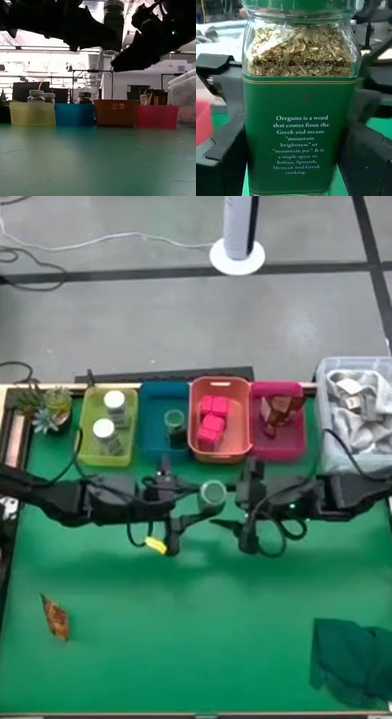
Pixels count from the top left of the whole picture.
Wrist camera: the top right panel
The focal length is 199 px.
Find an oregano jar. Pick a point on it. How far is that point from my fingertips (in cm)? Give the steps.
Where the fingertips would meet: at (289, 122), depth ~ 11.0 cm
Oregano jar: at (301, 86), depth ~ 7.3 cm
Forward = object depth - fingertip depth = 7.3 - 11.0 = -3.7 cm
Right of the fingertips ~ 0.1 cm
Down from the fingertips ~ -2.0 cm
Total distance = sqrt(forward**2 + right**2 + down**2) = sqrt((-3.7)**2 + 0.1**2 + (-2.0)**2) = 4.2 cm
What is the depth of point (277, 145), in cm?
8.3
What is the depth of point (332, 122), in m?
0.080
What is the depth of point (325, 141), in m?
0.084
